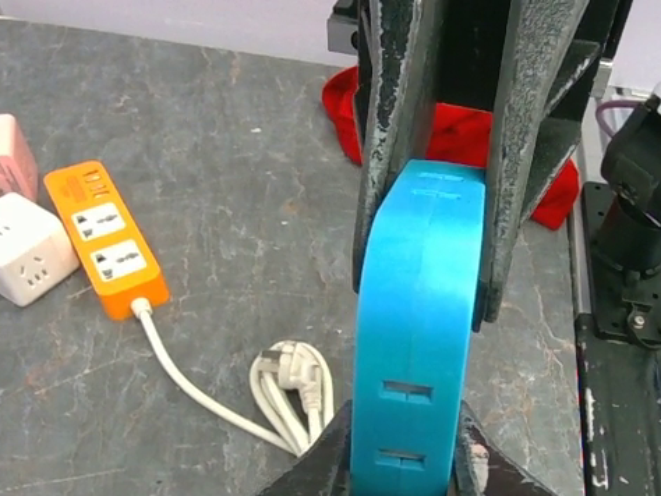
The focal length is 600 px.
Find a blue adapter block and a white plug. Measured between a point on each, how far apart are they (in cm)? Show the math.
Blue adapter block: pixel (421, 265), depth ≈ 8.3 cm
White plug: pixel (10, 240), depth ≈ 43.5 cm
Offset across the image ≈ 30.0 cm
Depth offset = 43.5 - 8.3 = 35.2 cm
Straight-line distance = √(offset across the image² + depth offset²) = √(30.0² + 35.2²) = 46.2 cm
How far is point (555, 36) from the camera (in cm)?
10.9
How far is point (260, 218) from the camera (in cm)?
55.2
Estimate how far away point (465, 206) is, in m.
0.093
